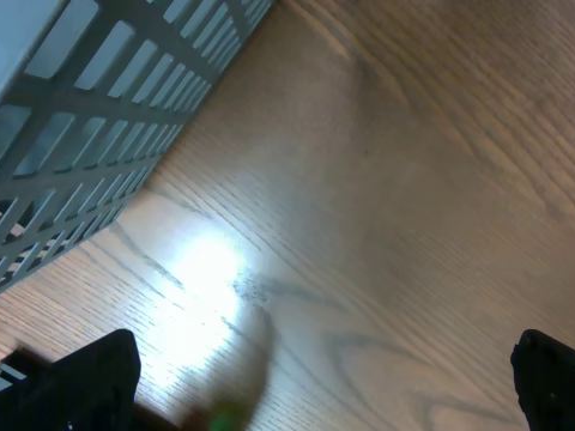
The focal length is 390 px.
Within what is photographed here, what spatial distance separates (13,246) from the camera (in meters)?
0.17

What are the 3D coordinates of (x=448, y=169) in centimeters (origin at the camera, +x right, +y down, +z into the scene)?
(14.5, -4.2, 33.8)

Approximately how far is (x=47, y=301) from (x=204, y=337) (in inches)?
5.76

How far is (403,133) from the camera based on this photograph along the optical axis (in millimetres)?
336

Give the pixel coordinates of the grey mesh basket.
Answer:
(44, 156)

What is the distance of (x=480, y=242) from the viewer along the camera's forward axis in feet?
1.14

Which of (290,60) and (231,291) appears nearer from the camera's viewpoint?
(290,60)

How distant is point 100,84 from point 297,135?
0.697 feet

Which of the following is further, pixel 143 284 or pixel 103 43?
pixel 143 284

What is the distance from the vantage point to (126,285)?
1.211ft

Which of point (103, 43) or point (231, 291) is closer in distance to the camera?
point (103, 43)

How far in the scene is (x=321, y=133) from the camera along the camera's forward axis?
0.34 metres

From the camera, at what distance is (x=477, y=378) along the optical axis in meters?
0.37

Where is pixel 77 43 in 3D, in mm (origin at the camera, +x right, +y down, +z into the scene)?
(-60, -50, 117)

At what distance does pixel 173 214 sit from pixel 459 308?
11.00 inches

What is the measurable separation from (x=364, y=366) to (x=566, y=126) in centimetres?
29.0

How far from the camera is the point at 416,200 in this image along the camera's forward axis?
0.34 m

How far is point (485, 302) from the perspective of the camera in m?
0.35
